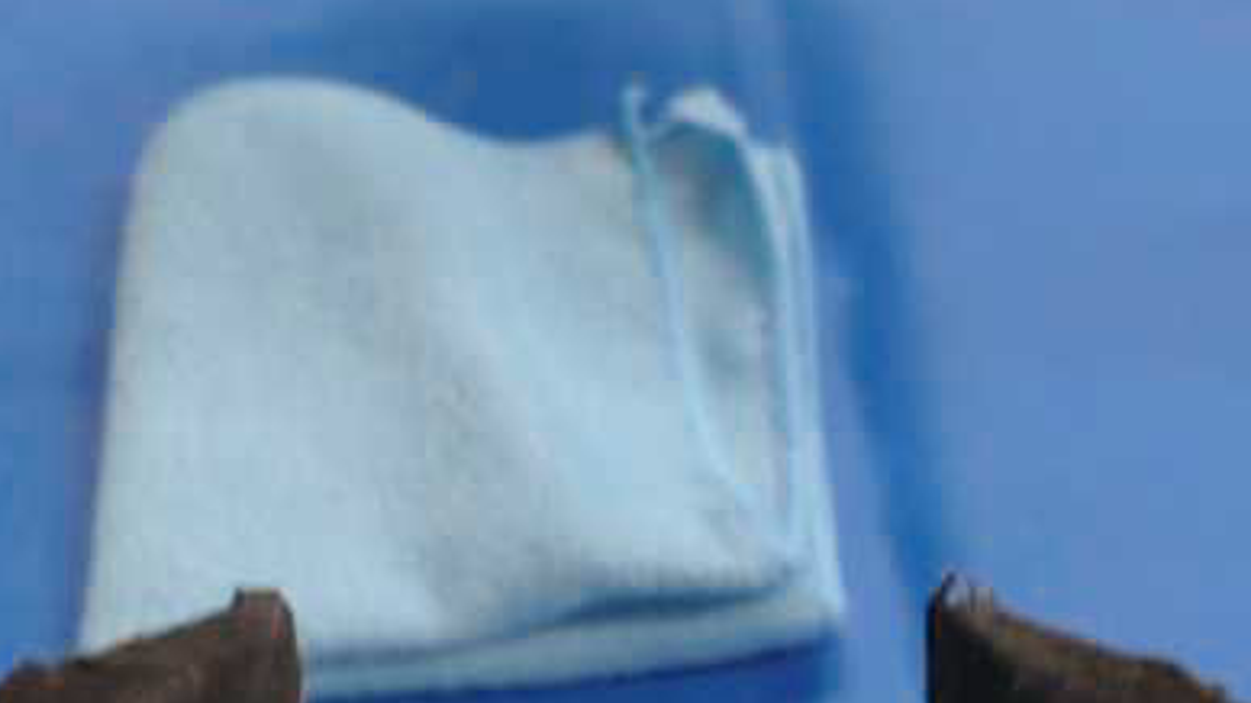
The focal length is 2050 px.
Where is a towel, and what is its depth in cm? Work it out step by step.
Position in the image: (472, 391)
Edges: (107, 384), (816, 402)
Span in pixels = √((816 - 107)² + (402 - 384)²) = 709 px
Actual span ≈ 14.9 cm
Distance from the camera = focal length · actual span / span in pixels = 2050 · 14.9 / 709 = 43.1 cm
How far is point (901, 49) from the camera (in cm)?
51.5
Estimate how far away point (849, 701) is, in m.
0.40
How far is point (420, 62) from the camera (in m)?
0.52
